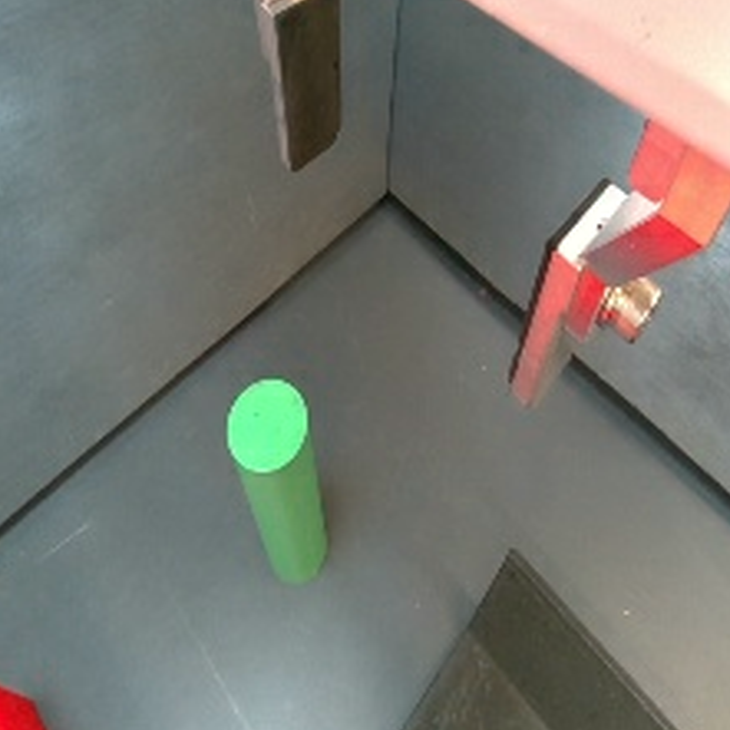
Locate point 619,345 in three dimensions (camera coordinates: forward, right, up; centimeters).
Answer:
(31.6, 15.8, 0.9)

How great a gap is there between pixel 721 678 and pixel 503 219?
232mm

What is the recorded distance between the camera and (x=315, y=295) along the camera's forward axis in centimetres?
36.9

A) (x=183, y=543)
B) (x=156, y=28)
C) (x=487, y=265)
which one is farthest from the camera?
(x=487, y=265)

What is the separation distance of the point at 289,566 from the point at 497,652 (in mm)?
107

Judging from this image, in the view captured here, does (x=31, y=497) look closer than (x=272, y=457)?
No

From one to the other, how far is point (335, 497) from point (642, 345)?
198 millimetres

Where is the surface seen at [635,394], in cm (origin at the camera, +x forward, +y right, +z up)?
(31.1, 16.5, -1.4)

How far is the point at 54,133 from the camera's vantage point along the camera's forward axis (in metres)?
0.290

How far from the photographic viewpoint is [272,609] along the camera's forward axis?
274 millimetres

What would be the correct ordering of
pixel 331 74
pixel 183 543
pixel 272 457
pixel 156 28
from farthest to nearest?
pixel 156 28, pixel 183 543, pixel 272 457, pixel 331 74

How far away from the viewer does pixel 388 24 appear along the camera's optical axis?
37.6 cm

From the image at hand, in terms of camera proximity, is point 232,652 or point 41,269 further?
point 41,269

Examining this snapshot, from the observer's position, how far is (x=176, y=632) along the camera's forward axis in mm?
270

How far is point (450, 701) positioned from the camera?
0.810 ft

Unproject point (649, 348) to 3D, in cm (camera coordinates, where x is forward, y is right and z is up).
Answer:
(30.7, 17.2, 0.8)

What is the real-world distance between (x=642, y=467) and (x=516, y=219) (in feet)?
0.468

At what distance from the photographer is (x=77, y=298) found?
0.301 meters

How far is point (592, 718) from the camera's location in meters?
0.229

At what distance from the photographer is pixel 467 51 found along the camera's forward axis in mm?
363

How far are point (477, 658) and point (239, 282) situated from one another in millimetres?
225

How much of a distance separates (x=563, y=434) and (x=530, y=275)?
0.083m
